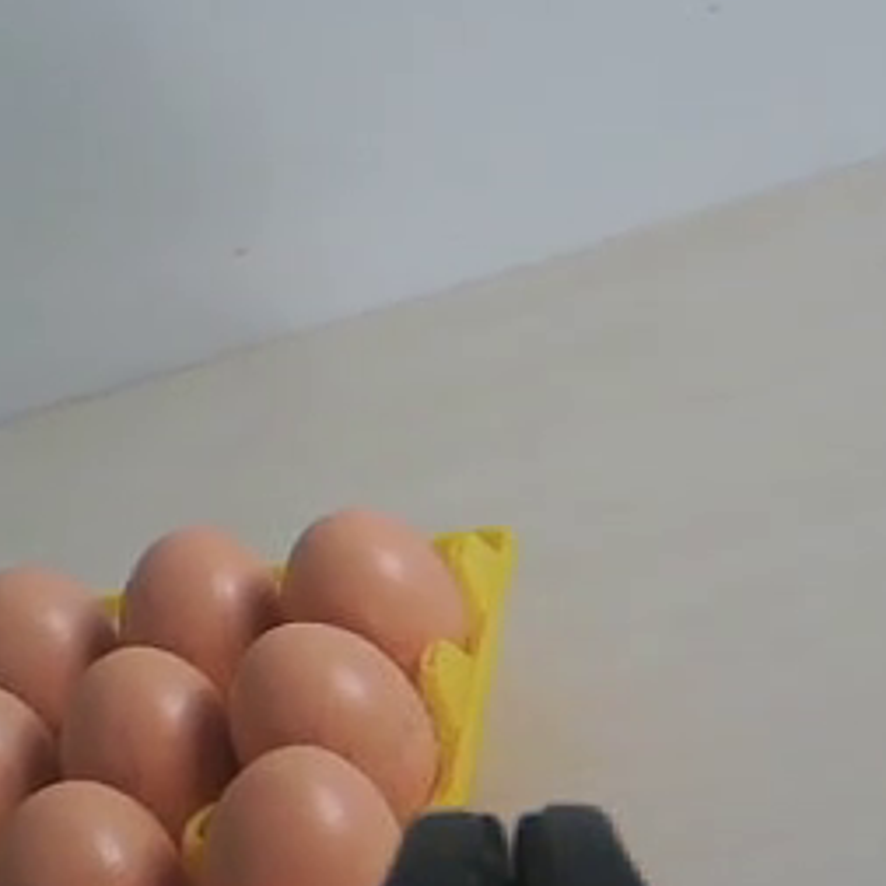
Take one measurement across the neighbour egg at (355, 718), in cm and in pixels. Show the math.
Actual span ~ 4.7 cm
Opposite edges: (236, 674), (436, 749)
Span in pixels = sqrt((436 - 236)**2 + (749 - 674)**2) = 214 px
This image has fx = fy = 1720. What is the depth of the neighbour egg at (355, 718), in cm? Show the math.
Distance from the camera = focal length * actual span / span in pixels = 1720 * 4.7 / 214 = 37.8 cm
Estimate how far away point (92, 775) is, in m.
0.39
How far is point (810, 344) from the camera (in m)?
0.58
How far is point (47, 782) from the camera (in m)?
0.40
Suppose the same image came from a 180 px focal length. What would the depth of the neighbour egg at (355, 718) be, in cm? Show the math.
Distance from the camera = focal length * actual span / span in pixels = 180 * 4.7 / 214 = 4.0 cm
